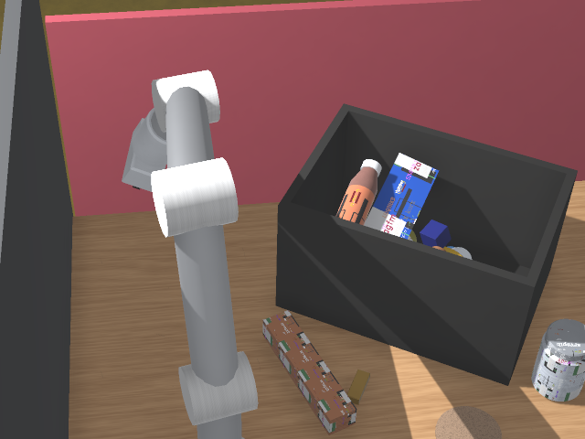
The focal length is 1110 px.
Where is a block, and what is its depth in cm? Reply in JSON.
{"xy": [435, 234], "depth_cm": 164.1}
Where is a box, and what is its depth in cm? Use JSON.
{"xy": [309, 372], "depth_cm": 161.0}
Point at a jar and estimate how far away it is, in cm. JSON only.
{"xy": [560, 361], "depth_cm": 156.8}
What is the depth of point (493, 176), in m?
1.72
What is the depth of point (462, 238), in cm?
183.6
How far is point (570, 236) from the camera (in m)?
1.88
